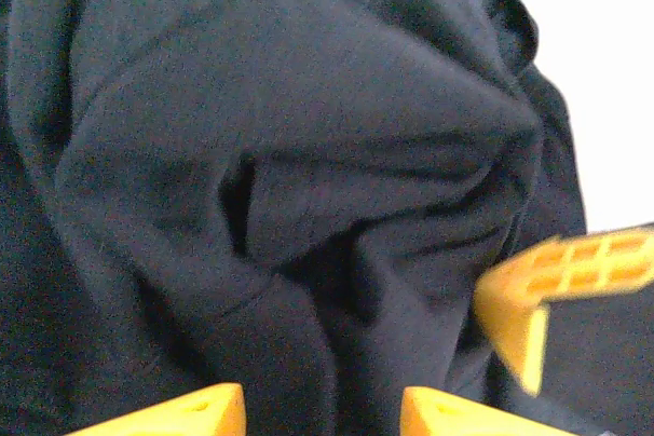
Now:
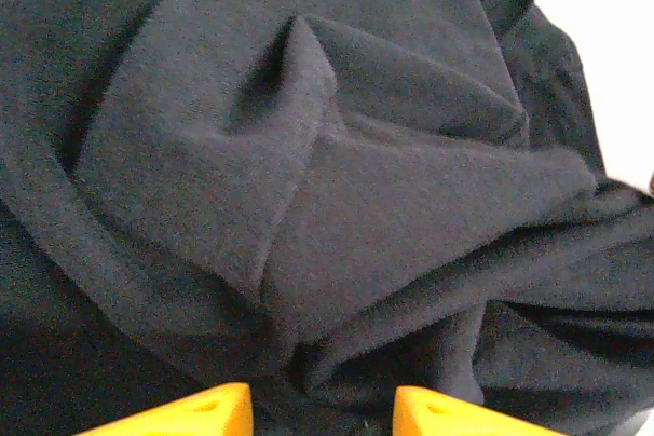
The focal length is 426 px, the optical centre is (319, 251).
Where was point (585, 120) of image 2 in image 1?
[570, 163]
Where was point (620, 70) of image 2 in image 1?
[595, 128]
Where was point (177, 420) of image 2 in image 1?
on the gripper
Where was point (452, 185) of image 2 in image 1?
moved
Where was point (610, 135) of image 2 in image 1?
[587, 181]
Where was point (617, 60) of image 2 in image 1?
[594, 120]
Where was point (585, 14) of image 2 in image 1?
[569, 77]
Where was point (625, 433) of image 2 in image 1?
out of view
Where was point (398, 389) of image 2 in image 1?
on the gripper
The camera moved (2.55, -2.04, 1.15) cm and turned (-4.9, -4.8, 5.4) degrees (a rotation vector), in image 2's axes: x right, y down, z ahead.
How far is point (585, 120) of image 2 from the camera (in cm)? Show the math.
In image 1: (570, 163)
Lens distortion: small
Corrected for the turn = (570, 163) rotated by (4.9, 4.8, -5.4) degrees = (616, 91)
Parallax in x = 616 − 585 = 31 px
Pixels from centre = 616 − 319 = 297 px
Depth = (focal length × move right − pixels from centre × move ahead) / parallax = (426 × 2.55 − 297 × 1.15) / 31 = (1086.3 − 341.55) / 31 = 744.75 / 31 = 24.0 cm
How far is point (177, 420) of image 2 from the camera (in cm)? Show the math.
In image 1: it moves with the camera, so can't triangulate
Depth ≈ 7.4 cm
